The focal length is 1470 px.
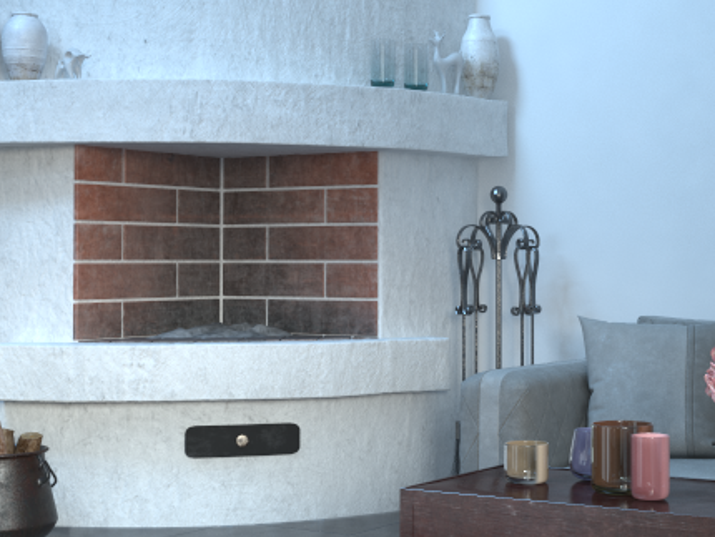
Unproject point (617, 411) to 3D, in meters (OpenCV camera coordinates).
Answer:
(0.81, 0.44, 4.53)

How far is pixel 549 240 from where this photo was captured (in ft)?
19.1

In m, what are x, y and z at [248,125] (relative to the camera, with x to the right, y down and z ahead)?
(-0.38, -0.51, 5.33)

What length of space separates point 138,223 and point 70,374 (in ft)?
2.22

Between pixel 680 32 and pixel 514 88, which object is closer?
pixel 680 32

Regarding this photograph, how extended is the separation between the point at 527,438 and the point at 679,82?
5.74 feet

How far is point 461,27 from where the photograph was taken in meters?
5.96

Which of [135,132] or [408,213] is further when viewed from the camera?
[408,213]

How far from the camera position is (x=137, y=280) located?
18.7 feet

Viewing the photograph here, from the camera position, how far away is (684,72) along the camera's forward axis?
547 cm

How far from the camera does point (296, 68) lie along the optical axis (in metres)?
5.53

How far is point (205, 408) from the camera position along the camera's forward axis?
545 cm

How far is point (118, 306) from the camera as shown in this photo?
5.63m

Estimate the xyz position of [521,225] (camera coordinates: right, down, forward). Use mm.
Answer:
(610, -161, 5476)

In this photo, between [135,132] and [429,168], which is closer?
[135,132]

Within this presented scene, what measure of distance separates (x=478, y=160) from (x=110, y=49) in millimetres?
1526

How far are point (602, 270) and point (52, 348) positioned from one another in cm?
206

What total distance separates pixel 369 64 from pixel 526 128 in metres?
0.71

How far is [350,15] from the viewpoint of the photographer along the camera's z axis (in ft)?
18.4

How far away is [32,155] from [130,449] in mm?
1133

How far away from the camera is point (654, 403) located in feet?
14.7
